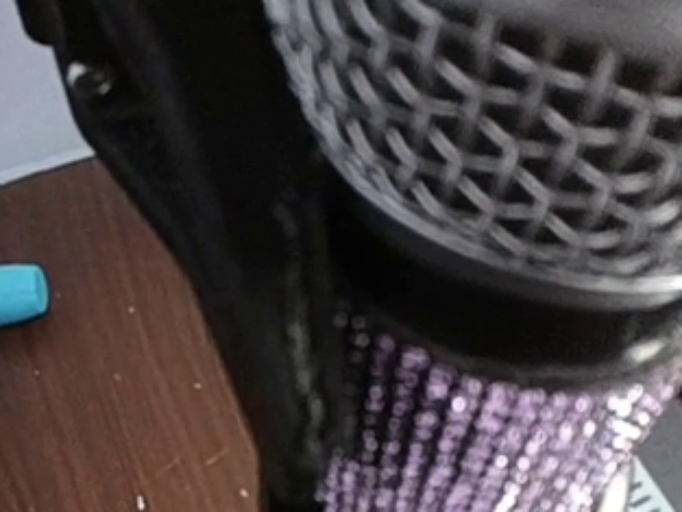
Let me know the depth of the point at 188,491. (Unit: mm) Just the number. 426
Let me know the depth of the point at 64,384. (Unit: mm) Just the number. 479
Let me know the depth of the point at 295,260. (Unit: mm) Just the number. 54
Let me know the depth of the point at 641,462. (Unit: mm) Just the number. 456
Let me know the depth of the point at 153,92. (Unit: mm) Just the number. 55
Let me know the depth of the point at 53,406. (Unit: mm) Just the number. 464
